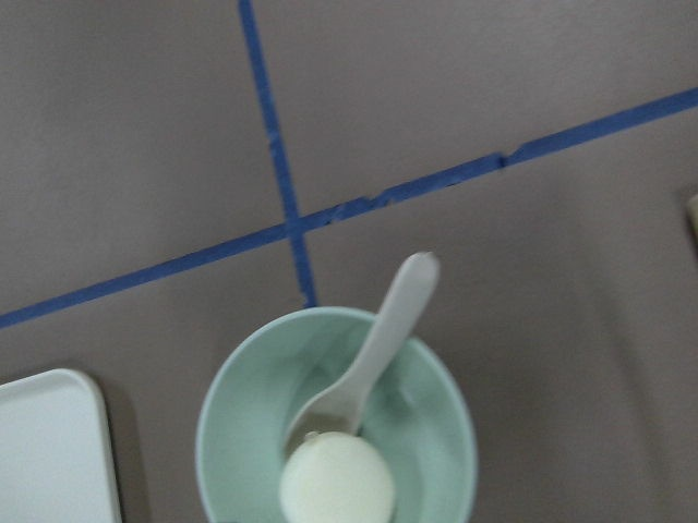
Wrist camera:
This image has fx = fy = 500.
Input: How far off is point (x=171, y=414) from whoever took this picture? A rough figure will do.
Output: 32 centimeters
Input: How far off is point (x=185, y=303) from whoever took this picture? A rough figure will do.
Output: 33 centimeters
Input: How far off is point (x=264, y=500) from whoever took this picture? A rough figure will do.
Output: 27 centimeters
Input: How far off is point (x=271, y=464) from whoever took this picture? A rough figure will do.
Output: 28 centimeters
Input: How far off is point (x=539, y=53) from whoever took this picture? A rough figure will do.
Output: 28 centimeters
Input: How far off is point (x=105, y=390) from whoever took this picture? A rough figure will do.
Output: 34 centimeters
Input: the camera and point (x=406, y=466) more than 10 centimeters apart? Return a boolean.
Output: true
